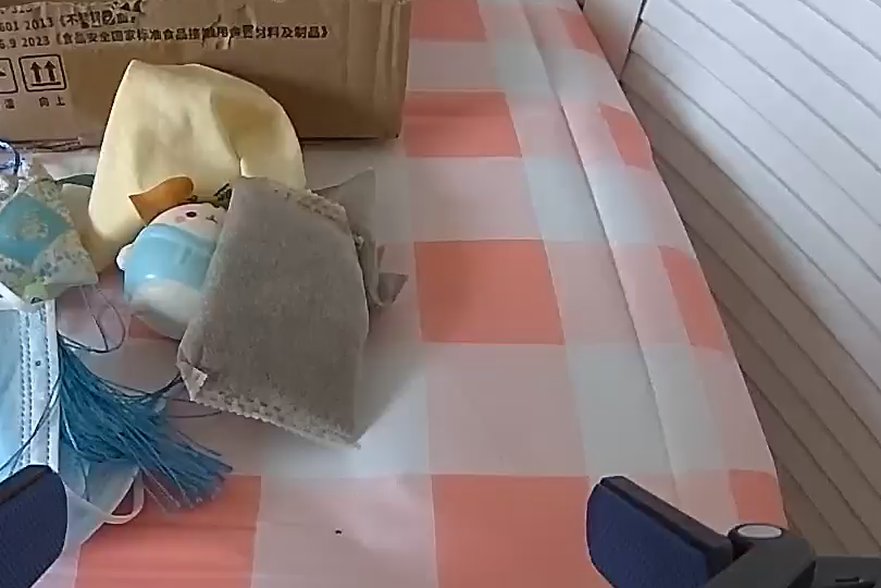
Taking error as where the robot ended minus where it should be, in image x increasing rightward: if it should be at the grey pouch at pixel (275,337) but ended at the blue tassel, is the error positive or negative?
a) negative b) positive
a) negative
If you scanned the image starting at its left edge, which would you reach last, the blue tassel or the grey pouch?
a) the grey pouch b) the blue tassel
a) the grey pouch
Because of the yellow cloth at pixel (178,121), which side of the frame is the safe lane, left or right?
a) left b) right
b) right
